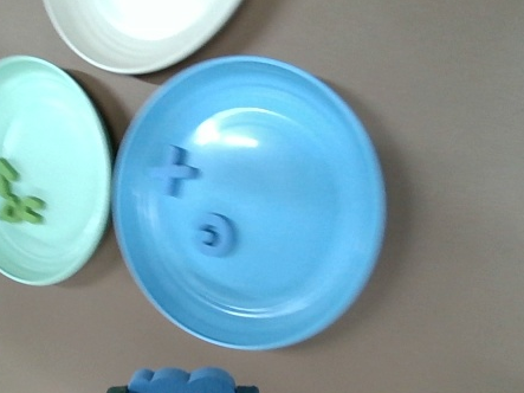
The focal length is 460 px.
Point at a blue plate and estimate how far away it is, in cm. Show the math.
Location: (248, 186)
Edges: (249, 57), (249, 348)
Size in pixels = 348 − 57 = 291 px
Actual size ≈ 19.6 cm
Depth = focal length × actual size ÷ size in pixels = 460 × 19.6 ÷ 291 = 31.0 cm
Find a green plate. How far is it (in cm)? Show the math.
Location: (25, 114)
Edges: (30, 57), (30, 284)
Size in pixels = 284 − 57 = 227 px
Actual size ≈ 19.8 cm
Depth = focal length × actual size ÷ size in pixels = 460 × 19.8 ÷ 227 = 40.1 cm
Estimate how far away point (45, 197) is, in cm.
42.3
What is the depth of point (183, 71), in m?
0.319
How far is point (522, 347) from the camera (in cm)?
26.2
